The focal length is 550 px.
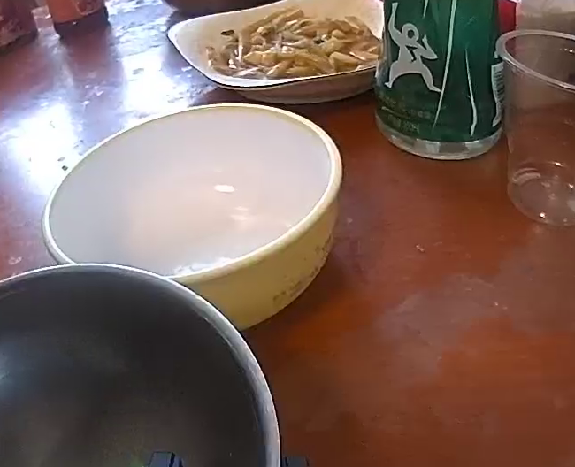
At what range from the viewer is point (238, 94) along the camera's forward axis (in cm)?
35.6

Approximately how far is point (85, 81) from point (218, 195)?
0.809 ft

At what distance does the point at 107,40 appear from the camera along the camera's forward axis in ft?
1.633

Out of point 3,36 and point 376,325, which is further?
point 3,36

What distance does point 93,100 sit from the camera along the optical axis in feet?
1.259

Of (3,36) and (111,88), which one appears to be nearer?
(111,88)

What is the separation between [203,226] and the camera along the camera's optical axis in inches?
9.43

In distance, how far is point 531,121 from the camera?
0.205m

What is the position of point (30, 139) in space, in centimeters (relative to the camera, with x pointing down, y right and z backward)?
(-7.2, -17.8, -35.0)

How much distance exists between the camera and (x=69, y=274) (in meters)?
0.138

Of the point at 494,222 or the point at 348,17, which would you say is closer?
the point at 494,222

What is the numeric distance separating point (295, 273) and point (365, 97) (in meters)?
0.190

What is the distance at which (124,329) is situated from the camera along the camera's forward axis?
5.41 inches

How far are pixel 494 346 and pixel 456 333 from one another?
1.5 centimetres

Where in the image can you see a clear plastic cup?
(563, 122)

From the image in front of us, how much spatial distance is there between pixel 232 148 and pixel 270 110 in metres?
0.024

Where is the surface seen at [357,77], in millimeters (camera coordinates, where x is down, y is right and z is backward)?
(-90, 41, -303)

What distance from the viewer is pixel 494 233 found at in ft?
0.752
